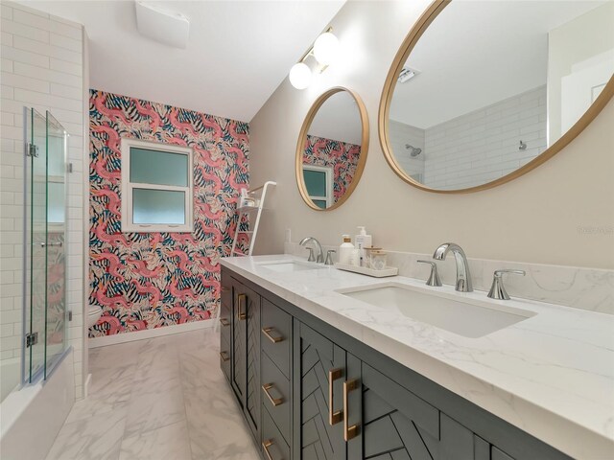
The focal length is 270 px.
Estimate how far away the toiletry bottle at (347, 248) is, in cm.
139.4
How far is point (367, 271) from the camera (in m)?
1.178
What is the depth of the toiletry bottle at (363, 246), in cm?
131.9
